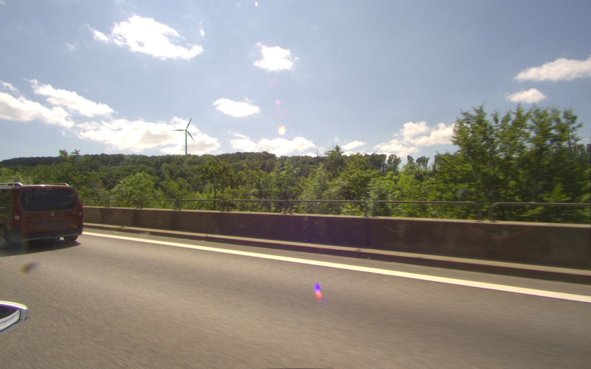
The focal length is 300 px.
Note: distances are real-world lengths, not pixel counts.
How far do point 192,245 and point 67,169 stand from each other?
36.5 m

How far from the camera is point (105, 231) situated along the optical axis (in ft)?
39.1

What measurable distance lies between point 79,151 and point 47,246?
35.2m

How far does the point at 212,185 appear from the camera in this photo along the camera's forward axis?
2131 cm

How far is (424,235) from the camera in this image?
6785 millimetres

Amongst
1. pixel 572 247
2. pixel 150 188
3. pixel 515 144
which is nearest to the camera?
pixel 572 247

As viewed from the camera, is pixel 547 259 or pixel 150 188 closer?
pixel 547 259

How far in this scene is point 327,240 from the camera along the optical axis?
8010 millimetres

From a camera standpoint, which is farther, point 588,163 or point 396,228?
point 588,163

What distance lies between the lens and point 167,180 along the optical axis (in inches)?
1116

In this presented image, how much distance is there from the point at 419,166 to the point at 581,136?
32.0ft

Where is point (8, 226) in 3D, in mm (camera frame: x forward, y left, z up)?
(8298, 7891, -963)

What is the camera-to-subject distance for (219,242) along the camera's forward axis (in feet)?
29.8

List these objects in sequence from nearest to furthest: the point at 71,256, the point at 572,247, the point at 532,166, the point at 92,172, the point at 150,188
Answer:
the point at 572,247 < the point at 71,256 < the point at 532,166 < the point at 150,188 < the point at 92,172

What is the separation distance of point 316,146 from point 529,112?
1172 centimetres

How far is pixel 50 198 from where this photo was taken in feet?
26.9

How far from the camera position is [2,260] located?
22.3ft

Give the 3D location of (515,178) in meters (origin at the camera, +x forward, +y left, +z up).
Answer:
(11.26, -8.18, 0.42)

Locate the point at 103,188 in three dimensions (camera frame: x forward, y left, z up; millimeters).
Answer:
(40050, 25481, 274)

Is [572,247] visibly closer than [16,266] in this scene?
Yes

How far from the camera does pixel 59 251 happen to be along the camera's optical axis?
788cm

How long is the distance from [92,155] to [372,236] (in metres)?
43.0

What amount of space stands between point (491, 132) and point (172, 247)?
40.1 ft
